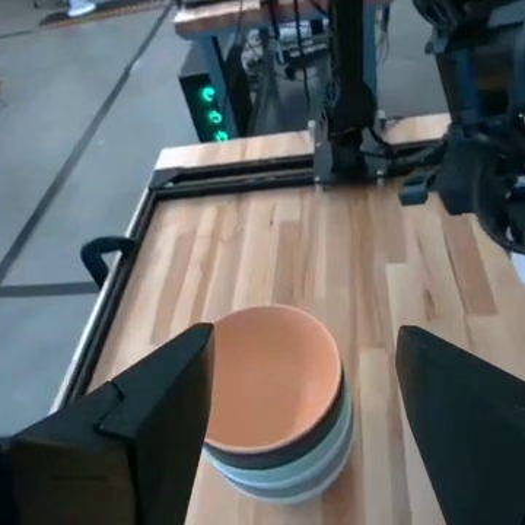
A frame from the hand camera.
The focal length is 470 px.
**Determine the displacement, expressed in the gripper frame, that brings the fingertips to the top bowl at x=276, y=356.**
0.007 meters to the left; 0.176 meters down; 0.294 meters forward.

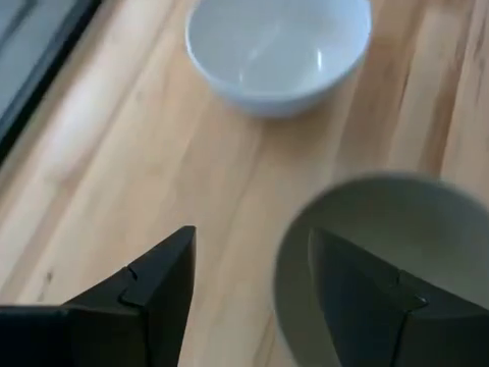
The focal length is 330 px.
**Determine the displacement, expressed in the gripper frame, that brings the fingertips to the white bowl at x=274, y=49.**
0.032 meters to the right; 0.071 meters up; 0.237 meters forward.

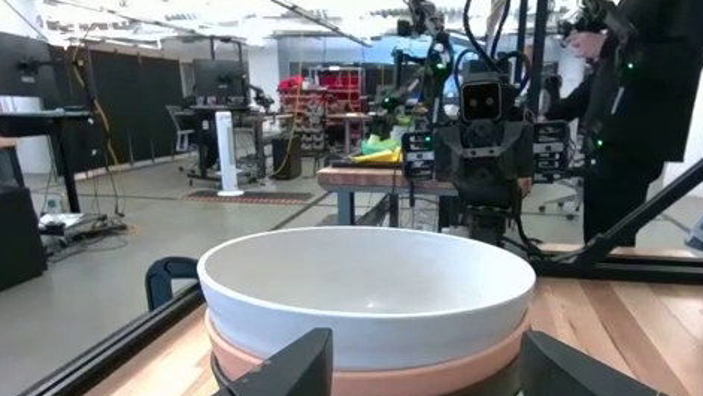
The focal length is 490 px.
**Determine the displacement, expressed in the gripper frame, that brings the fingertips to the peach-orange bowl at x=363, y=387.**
0.021 meters to the left; 0.047 meters down; 0.058 meters forward.

